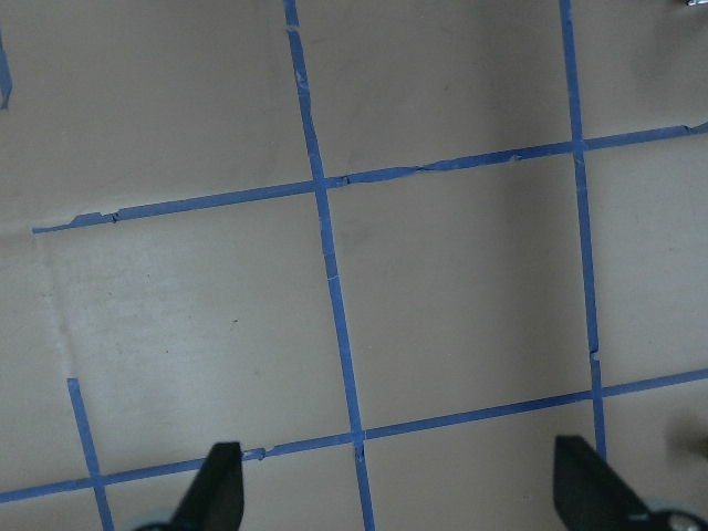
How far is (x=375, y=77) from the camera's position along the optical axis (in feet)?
1.47

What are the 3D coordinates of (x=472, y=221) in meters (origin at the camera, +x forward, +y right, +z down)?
(0.472, 0.104, -0.037)

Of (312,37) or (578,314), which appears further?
(578,314)

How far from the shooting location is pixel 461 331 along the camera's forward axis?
0.49 meters

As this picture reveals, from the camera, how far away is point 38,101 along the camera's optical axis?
0.43 metres

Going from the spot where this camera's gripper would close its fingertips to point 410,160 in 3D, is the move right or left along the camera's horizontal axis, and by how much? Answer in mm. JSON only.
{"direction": "right", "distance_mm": 35}

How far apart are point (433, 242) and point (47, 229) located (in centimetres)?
34.1

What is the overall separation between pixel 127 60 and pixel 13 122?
0.360ft

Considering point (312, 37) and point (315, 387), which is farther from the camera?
point (315, 387)

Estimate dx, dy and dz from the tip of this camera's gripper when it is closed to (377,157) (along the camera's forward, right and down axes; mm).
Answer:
(298, 5, -153)

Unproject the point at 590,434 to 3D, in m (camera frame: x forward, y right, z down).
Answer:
(0.513, 0.231, 0.173)

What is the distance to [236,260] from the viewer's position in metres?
0.46

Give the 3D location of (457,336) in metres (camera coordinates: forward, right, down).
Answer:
(0.487, 0.093, 0.071)

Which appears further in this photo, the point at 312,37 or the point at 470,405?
the point at 470,405

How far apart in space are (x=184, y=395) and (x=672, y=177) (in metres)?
0.50

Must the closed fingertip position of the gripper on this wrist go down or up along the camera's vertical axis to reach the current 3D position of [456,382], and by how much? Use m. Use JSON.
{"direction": "down", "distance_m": 0.056}

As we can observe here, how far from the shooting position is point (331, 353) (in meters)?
0.48

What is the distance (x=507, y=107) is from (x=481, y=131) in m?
0.03

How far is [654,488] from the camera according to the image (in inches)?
20.78

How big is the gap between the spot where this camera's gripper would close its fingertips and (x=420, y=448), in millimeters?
365

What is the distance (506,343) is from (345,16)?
33.1cm

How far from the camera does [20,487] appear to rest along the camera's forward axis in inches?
18.63

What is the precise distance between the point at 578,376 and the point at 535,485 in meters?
0.12

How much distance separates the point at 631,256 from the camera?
0.49m

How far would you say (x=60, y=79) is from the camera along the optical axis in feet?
1.40
